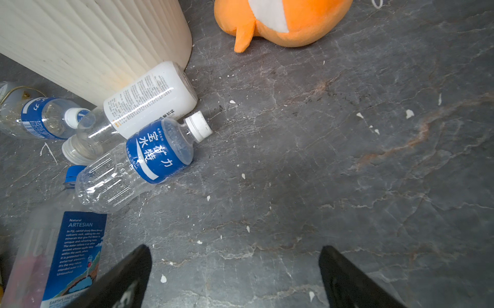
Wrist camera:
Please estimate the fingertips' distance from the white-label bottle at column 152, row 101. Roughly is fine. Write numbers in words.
seven inches

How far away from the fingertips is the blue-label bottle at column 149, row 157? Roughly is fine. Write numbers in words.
five inches

